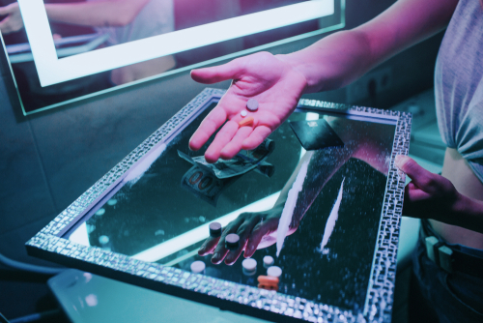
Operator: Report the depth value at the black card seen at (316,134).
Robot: Roughly 0.69 m from the viewpoint.
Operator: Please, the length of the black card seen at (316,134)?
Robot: I'd put the black card seen at (316,134) at 0.08 m.
